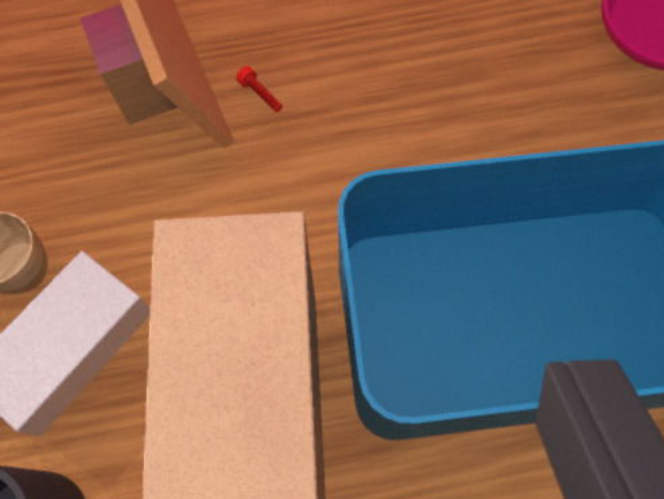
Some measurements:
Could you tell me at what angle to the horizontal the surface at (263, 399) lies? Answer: 0 degrees.
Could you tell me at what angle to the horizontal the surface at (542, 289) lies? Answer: 0 degrees.
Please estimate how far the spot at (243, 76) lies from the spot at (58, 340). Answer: 235 mm.
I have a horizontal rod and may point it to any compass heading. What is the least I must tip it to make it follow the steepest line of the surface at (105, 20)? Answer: 0 degrees.
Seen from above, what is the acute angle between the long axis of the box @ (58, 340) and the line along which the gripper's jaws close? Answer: 51 degrees.
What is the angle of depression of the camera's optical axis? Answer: 69 degrees.
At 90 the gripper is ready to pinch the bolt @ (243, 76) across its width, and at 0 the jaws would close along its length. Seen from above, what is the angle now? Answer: 49 degrees.
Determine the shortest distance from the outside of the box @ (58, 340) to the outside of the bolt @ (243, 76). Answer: 171 mm.
